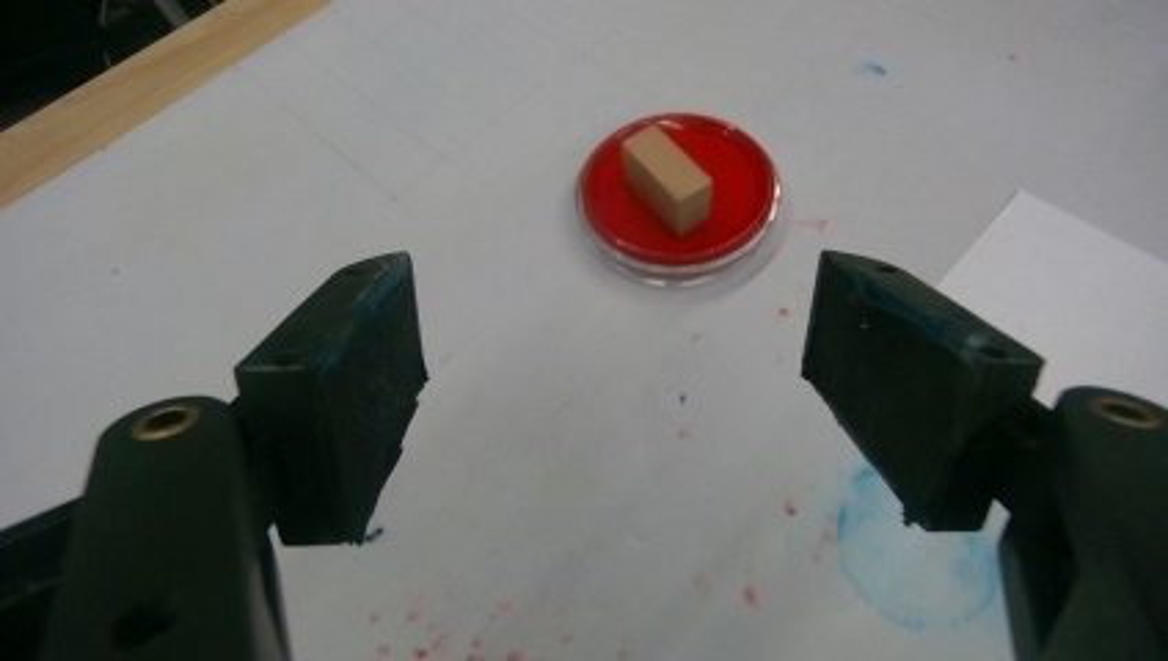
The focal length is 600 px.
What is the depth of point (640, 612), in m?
0.178
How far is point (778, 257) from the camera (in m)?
0.232
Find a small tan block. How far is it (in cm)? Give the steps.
Position in the image: (668, 172)
Opposite edges: (626, 139), (705, 219)
Apparent size = sqrt((705 - 626)^2 + (219 - 139)^2) = 112 px
Real size: about 4.1 cm
Distance = focal length * real size / apparent size = 600 * 4.1 / 112 = 22.0 cm
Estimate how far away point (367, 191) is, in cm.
27.1
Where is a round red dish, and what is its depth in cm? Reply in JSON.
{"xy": [717, 224], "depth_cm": 22.5}
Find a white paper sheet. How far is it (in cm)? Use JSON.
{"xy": [1064, 285], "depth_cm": 21.3}
